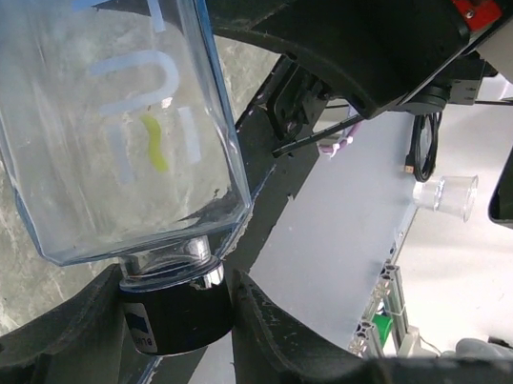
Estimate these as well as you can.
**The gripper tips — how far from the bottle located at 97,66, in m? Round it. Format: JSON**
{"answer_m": 0.08}

